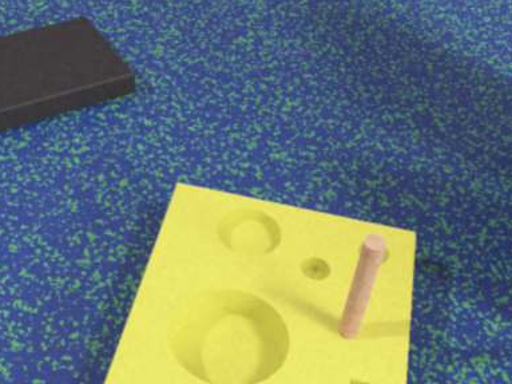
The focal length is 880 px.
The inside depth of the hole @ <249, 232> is 5 millimeters.
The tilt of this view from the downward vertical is 47°.
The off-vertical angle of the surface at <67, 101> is 1°.
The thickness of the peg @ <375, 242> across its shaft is 6 millimeters.
